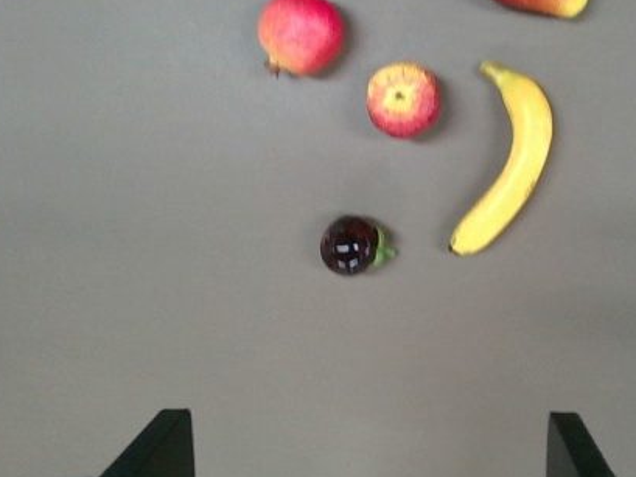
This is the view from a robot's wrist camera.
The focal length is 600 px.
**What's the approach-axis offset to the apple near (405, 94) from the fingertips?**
0.404 m

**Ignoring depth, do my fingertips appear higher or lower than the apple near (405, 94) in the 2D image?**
lower

